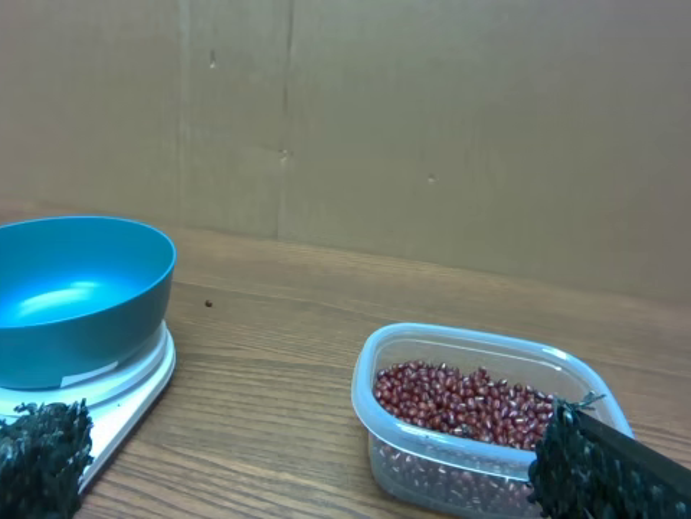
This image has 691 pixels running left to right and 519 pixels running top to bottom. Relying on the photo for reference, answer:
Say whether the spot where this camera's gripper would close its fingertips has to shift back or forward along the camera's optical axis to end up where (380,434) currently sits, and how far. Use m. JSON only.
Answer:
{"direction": "forward", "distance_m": 0.161}

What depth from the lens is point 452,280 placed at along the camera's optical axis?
0.585m

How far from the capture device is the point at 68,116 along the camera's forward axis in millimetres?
623

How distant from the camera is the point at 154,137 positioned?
617 mm

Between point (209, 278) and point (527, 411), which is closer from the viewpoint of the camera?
point (527, 411)

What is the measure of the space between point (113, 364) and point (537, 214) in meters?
0.492

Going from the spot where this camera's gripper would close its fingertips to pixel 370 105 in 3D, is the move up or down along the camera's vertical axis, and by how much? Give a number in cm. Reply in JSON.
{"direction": "up", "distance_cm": 21.8}

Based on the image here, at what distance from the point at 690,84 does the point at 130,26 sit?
643 mm

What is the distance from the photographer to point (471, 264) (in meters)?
0.615

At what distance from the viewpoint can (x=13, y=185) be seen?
26.56 inches

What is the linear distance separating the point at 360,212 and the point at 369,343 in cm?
31.6

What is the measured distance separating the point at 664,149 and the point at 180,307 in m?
0.548

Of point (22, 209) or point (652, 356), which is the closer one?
point (652, 356)

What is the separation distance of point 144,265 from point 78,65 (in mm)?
390

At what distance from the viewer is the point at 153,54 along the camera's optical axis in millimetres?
577

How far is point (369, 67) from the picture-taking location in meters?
0.546

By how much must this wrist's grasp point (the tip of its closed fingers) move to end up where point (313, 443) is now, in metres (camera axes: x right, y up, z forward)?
(-0.017, -0.094, 0.231)

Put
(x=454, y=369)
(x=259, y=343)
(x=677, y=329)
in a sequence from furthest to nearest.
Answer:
1. (x=677, y=329)
2. (x=259, y=343)
3. (x=454, y=369)

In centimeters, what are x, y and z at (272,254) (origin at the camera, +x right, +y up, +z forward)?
(-9.4, 0.6, 59.8)

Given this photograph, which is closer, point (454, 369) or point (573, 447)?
point (573, 447)

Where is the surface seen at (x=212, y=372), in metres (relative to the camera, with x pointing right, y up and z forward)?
(-0.110, -0.094, 0.382)

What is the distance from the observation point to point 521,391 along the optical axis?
0.332 m

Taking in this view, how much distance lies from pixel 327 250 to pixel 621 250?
0.360 meters

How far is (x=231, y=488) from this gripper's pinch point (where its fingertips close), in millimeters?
229

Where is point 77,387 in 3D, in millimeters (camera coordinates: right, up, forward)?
(-173, -82, 290)

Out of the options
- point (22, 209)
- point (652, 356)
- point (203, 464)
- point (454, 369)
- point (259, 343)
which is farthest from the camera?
point (22, 209)

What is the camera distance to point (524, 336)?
483 millimetres
